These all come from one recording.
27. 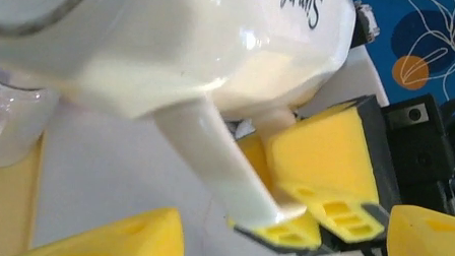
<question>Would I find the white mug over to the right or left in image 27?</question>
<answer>left</answer>
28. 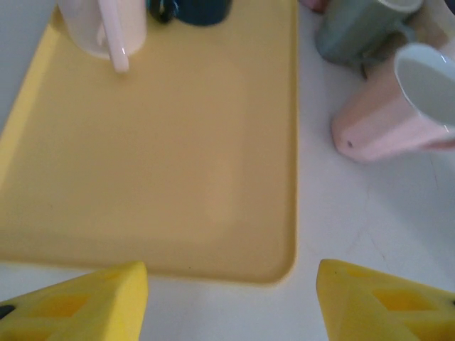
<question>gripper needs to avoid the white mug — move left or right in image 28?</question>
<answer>right</answer>
